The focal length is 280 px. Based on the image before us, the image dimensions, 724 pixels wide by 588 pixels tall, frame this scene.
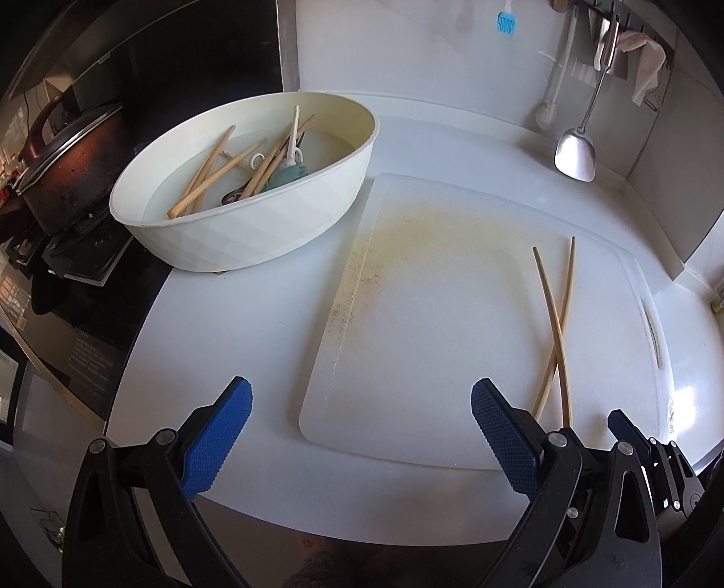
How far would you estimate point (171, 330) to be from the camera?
0.620 feet

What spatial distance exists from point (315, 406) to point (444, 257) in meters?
0.15

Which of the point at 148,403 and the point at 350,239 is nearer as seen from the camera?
the point at 148,403

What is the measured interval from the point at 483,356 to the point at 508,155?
0.39m

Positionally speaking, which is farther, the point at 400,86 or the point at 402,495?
the point at 400,86

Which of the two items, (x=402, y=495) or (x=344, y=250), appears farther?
(x=344, y=250)

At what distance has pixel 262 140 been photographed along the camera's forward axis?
1.011ft

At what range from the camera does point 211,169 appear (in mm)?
272

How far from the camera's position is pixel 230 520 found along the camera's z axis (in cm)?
12.0

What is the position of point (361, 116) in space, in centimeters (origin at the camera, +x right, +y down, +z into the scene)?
(-0.1, -20.6, 25.9)

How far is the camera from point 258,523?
0.12 m

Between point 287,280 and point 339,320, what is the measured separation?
5.8cm

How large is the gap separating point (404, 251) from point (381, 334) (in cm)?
7.8

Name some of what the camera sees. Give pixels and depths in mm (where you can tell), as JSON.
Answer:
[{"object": "dark lidded pot", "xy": [68, 167]}, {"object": "white oval basin", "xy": [254, 225], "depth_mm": 171}, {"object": "crossed chopsticks", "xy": [554, 326], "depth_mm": 183}]

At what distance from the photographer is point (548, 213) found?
0.896 feet

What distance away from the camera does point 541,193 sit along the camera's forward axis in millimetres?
315

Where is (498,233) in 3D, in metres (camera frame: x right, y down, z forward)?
(0.134, -0.067, 0.243)

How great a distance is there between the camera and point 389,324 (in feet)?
0.61
